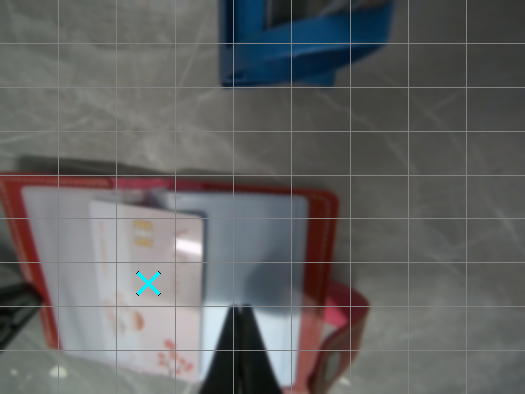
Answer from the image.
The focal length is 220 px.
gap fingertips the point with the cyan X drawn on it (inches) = 2
